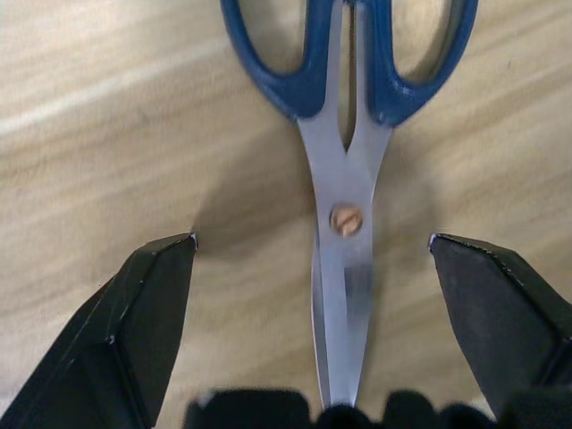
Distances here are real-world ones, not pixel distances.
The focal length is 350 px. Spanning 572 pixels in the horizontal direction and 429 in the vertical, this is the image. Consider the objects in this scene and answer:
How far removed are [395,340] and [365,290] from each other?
2.1 centimetres

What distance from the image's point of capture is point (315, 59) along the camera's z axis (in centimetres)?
9.7

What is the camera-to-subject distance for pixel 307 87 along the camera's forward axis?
9.7 cm

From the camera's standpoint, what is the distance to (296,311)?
111 mm

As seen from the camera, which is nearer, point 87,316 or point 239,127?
point 87,316

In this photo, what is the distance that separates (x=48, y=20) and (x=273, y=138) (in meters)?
0.069

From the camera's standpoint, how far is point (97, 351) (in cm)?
5.9

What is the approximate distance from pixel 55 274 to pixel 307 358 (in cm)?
8.1

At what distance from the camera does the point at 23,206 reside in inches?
3.94

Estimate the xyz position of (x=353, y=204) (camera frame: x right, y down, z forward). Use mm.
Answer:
(20, -4, 104)

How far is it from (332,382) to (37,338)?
92 millimetres

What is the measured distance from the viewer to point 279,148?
10.4 centimetres

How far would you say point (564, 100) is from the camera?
0.112 meters

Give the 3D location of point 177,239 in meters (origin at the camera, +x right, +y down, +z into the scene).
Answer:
(-0.028, 0.006, 0.092)

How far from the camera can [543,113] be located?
0.367ft

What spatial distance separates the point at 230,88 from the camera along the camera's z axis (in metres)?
0.101

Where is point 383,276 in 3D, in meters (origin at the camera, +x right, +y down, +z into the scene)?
(0.031, 0.019, 0.111)

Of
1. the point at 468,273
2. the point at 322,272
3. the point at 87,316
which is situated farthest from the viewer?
the point at 322,272

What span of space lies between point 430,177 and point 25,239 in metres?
0.122

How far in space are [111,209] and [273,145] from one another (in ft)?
0.167

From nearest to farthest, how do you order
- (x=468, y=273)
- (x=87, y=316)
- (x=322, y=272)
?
(x=87, y=316), (x=468, y=273), (x=322, y=272)

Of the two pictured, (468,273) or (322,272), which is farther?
(322,272)

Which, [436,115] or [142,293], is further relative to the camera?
[436,115]
